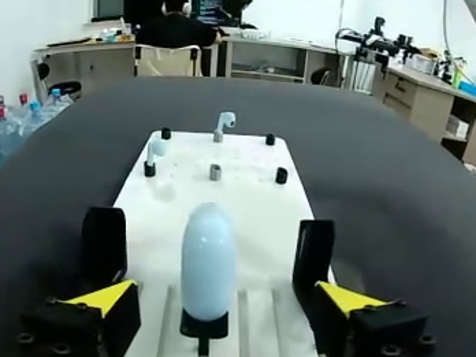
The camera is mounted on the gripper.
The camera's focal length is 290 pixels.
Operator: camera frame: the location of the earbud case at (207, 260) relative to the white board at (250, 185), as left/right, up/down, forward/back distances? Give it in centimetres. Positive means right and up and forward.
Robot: -3.0, -2.6, -14.4
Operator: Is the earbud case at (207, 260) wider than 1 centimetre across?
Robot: Yes.
